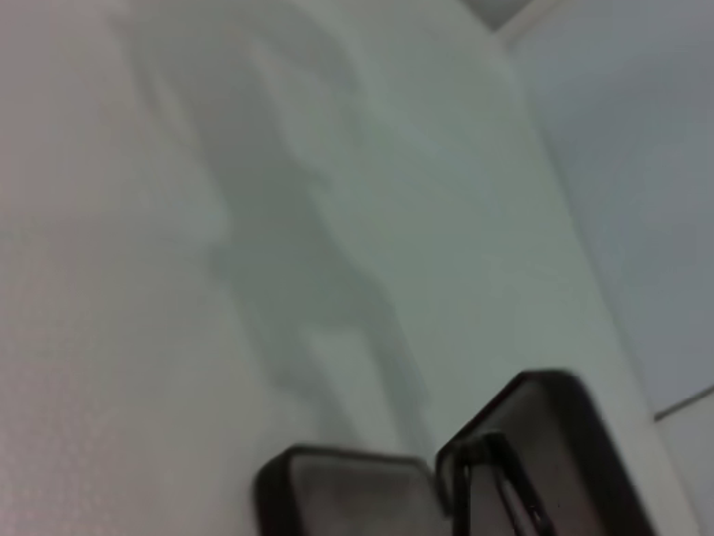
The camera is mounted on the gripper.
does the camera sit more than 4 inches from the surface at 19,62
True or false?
True.

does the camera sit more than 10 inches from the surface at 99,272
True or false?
False.

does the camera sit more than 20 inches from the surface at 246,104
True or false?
False.

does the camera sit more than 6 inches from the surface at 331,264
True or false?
True.

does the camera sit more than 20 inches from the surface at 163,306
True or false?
False.

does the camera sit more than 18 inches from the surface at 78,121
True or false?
False.

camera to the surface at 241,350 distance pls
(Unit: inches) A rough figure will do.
I'd say 9 inches.

